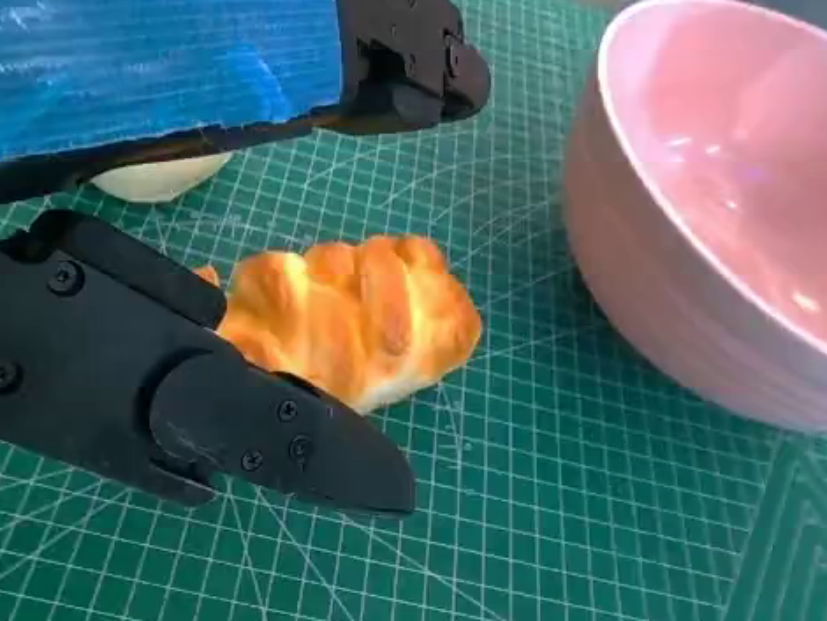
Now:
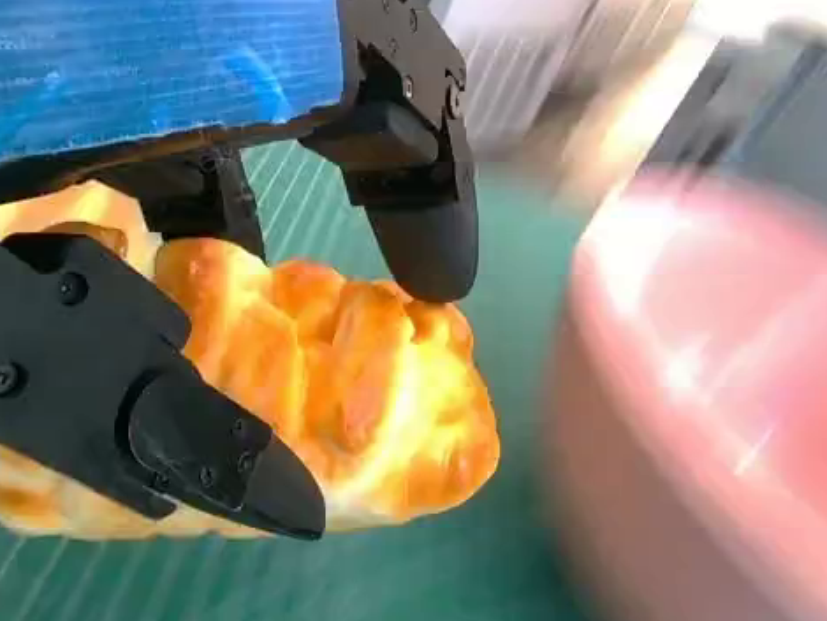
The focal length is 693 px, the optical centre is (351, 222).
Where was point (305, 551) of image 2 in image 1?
hidden
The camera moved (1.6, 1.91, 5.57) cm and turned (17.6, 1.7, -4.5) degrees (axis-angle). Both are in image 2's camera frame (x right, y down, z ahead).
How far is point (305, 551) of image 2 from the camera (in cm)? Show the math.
In image 1: hidden, so can't triangulate
Estimated depth ≈ 20.0 cm
